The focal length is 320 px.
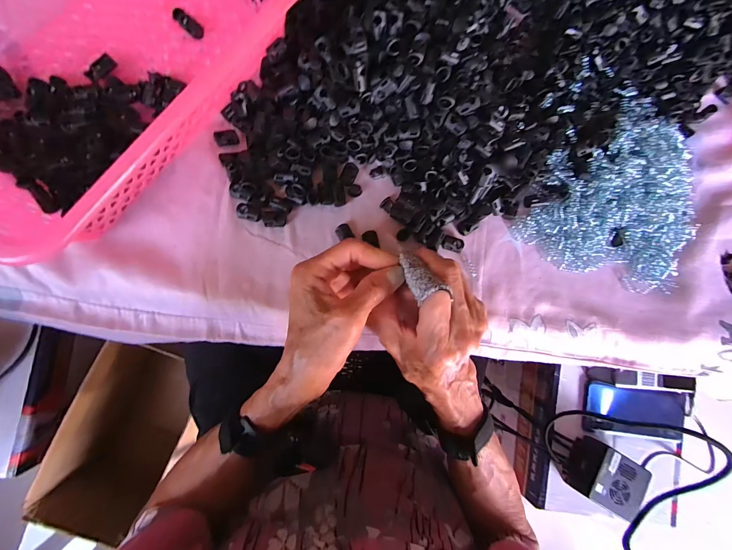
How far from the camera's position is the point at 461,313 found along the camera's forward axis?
0.219 metres

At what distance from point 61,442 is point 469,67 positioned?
798mm

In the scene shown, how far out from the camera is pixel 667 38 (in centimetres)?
32.8

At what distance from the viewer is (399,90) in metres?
0.265

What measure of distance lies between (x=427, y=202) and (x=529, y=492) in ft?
1.537

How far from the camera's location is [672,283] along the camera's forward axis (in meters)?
0.324

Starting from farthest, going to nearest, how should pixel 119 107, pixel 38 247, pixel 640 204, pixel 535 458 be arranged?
1. pixel 535 458
2. pixel 640 204
3. pixel 119 107
4. pixel 38 247

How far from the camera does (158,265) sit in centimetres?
26.8

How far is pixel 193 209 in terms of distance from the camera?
11.06 inches

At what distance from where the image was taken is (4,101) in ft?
0.853

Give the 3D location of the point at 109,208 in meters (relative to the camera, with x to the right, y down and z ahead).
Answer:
(-0.196, -0.051, 0.243)

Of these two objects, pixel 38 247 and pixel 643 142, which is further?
pixel 643 142

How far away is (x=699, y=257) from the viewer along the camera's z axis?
0.334 metres

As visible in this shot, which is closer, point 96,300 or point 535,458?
point 96,300

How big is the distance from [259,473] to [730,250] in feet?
1.828

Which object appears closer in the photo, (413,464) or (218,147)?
(218,147)

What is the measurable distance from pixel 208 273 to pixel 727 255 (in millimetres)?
535

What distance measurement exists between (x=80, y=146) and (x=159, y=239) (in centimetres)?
9.0

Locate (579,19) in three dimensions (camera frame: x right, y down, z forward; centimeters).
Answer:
(22.0, -26.3, 32.4)

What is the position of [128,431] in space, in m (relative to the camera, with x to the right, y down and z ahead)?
(-0.501, 0.329, 0.668)

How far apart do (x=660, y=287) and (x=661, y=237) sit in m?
0.053

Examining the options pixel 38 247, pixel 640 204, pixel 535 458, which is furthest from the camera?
pixel 535 458

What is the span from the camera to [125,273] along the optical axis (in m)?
0.264
